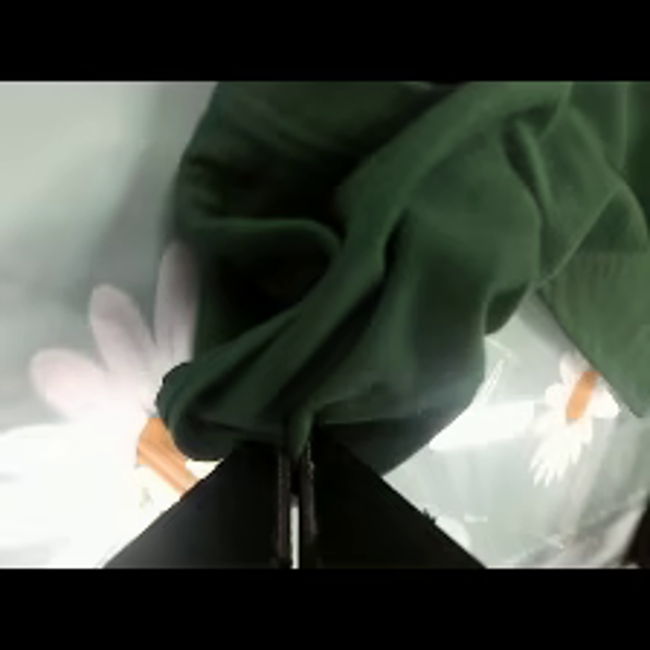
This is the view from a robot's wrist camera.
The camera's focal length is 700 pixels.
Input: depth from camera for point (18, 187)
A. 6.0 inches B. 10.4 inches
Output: A
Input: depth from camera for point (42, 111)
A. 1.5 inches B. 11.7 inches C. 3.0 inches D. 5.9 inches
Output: D
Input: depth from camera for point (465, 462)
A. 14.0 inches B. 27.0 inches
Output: A
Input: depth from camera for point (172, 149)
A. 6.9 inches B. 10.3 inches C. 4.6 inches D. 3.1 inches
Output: A
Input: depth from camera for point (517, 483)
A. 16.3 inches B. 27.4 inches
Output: A
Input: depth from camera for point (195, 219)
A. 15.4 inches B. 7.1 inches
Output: B
